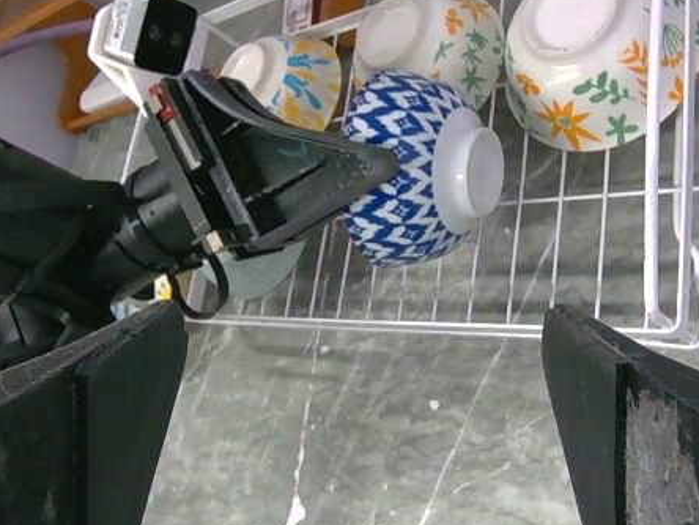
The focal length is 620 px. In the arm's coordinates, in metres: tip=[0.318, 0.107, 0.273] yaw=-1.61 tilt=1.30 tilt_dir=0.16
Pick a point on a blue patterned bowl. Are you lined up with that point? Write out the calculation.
Blue patterned bowl: pixel (417, 215)
Where the gripper would land if lowered vertically: (655, 397)
Gap right in the picture ≈ -0.075 m
Gap up in the picture ≈ 0.087 m
Picture right, in the arm's axes = (cos(yaw), sin(yaw)) = (cos(-1.61), sin(-1.61)) = (-0.039, -0.999)
Picture up, in the arm's axes = (-sin(yaw), cos(yaw)) = (0.999, -0.039)
Move = gap right × picture right + gap up × picture up = -0.075 × (-0.039, -0.999) + 0.087 × (0.999, -0.039) = (0.090, 0.072) m
New position = tip + move = (0.318, 0.107) + (0.090, 0.072) = (0.408, 0.179) m
Distance to move = √(0.090² + 0.072²) = 0.115 m
Lined up (within 0.02 m)? 0.115 ≥ 0.02, so no
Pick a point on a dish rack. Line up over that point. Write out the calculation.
Dish rack: pixel (606, 234)
Where the gripper would land if lowered vertically: (655, 397)
Gap right in the picture ≈ -0.015 m
Gap up in the picture ≈ 0.102 m
Picture right, in the arm's axes = (cos(yaw), sin(yaw)) = (cos(-1.61), sin(-1.61)) = (-0.039, -0.999)
Picture up, in the arm's axes = (-sin(yaw), cos(yaw)) = (0.999, -0.039)
Move = gap right × picture right + gap up × picture up = -0.015 × (-0.039, -0.999) + 0.102 × (0.999, -0.039) = (0.102, 0.011) m
New position = tip + move = (0.318, 0.107) + (0.102, 0.011) = (0.420, 0.118) m
Distance to move = √(0.102² + 0.011²) = 0.103 m
Already lined up (within 0.02 m)? 0.103 ≥ 0.02, so no
